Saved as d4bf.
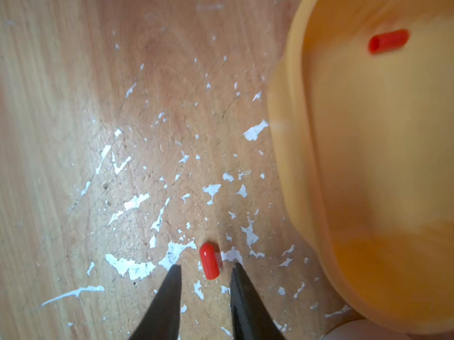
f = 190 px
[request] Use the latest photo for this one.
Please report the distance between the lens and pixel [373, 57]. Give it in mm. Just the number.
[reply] 158
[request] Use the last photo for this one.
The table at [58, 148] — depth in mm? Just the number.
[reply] 133
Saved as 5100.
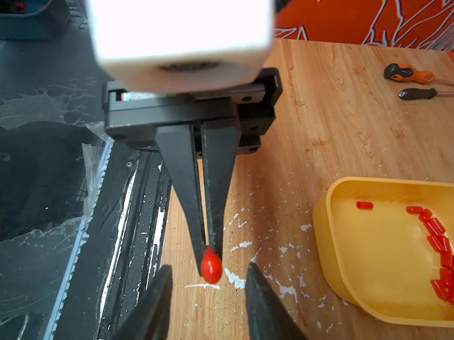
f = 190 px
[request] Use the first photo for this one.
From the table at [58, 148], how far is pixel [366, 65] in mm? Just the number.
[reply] 245
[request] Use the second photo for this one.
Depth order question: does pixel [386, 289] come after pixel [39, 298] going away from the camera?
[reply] Yes
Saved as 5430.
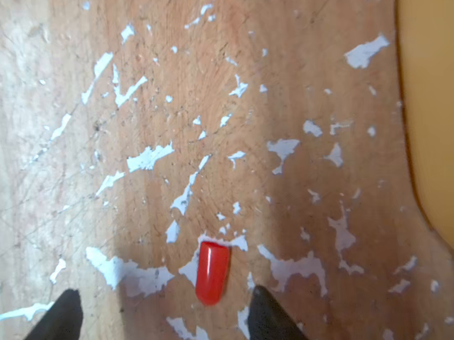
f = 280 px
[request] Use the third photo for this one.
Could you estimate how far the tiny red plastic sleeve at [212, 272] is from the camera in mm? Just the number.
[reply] 130
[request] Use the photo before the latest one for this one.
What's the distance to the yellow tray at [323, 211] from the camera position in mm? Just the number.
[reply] 288
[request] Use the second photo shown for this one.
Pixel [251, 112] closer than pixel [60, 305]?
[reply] Yes
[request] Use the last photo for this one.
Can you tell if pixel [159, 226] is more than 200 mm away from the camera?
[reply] No
